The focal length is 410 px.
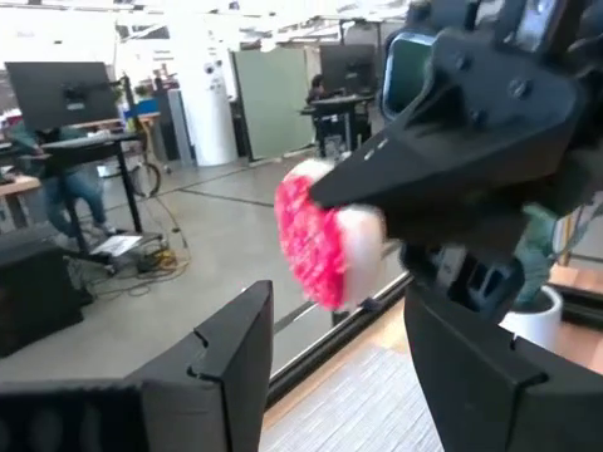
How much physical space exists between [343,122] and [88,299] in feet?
10.599

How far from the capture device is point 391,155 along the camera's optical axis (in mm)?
131

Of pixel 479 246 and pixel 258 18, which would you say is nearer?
pixel 479 246

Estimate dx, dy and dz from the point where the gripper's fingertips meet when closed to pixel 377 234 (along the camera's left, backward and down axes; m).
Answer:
(-0.011, -0.012, -0.018)

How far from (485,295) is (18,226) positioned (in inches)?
144.96

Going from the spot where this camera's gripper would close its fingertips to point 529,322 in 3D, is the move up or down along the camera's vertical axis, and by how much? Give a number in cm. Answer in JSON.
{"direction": "down", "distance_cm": 9.7}

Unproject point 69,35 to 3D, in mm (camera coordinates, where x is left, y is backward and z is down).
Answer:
(2759, -4861, -2267)

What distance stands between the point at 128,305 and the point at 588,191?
10.117ft

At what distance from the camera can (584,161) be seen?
5.46 inches

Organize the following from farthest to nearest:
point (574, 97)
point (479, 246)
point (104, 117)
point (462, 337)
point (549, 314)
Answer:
1. point (104, 117)
2. point (549, 314)
3. point (479, 246)
4. point (574, 97)
5. point (462, 337)

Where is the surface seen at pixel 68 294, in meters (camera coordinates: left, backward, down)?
(1.585, -2.767, 0.466)

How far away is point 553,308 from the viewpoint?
0.499 metres

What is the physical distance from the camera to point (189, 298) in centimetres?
285.6

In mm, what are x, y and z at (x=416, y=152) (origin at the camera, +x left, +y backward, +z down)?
(-37, -130, -24)

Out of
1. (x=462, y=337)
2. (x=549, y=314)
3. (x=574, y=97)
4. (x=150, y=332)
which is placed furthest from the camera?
(x=150, y=332)

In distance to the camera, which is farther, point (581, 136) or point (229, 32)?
point (229, 32)

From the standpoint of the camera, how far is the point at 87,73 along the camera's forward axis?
3361 mm

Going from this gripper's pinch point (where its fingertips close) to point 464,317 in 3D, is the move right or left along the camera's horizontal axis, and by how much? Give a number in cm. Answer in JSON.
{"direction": "right", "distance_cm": 2.2}

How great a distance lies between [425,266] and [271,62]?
601.7 centimetres

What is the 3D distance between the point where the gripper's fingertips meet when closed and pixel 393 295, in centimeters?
61.8

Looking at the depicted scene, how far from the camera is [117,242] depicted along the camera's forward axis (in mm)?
3681

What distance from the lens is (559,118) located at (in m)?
0.122

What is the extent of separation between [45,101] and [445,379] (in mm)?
3756

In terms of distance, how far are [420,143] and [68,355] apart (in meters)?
2.754

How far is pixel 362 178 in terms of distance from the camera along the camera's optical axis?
127mm

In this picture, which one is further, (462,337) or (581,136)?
(581,136)

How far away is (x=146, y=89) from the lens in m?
5.626
